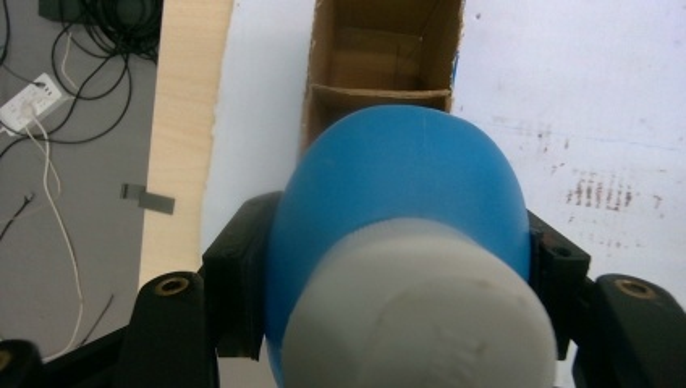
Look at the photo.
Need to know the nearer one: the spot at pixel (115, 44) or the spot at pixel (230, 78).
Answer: The spot at pixel (230, 78)
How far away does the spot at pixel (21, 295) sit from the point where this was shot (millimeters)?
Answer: Roughly 1167 mm
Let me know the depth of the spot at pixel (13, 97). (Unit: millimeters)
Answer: Roughly 1103 mm
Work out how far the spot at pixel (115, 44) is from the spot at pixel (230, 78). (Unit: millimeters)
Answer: Roughly 904 mm
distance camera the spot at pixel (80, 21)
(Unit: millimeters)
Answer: Roughly 1047 mm
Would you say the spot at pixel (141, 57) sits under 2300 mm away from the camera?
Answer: Yes
